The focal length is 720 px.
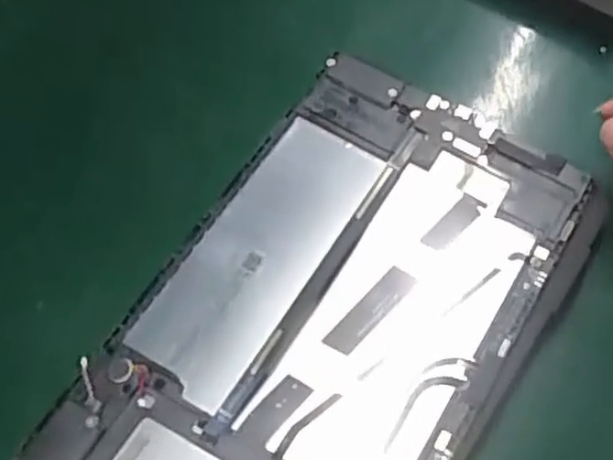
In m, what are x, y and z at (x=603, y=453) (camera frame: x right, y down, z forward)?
(0.132, 0.101, 0.303)

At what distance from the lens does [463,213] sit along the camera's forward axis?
0.331 meters

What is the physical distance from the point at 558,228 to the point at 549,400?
81 mm

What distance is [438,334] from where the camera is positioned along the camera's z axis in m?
0.310

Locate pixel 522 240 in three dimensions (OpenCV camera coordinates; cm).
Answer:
(9.9, 0.5, 32.0)

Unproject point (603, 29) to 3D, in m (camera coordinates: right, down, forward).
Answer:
(0.166, -0.114, 0.381)

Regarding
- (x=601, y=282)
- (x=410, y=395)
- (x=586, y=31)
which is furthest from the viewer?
(x=586, y=31)

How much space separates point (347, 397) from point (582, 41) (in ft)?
0.794

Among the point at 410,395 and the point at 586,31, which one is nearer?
the point at 410,395

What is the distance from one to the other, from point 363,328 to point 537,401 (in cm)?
8.8

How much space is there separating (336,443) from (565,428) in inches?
4.13

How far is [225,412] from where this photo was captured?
0.307 meters

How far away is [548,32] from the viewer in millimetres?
395

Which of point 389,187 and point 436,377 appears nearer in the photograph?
point 436,377

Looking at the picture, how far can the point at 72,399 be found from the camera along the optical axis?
321 millimetres

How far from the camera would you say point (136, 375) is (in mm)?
318

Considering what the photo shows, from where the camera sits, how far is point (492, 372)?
0.299 meters

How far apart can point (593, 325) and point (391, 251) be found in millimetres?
106

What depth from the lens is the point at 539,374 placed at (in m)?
0.323

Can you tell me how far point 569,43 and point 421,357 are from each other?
21.0 centimetres

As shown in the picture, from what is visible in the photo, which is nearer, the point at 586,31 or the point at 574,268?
the point at 574,268

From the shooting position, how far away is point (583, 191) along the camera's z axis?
32.5 cm

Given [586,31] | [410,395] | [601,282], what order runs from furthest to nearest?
1. [586,31]
2. [601,282]
3. [410,395]
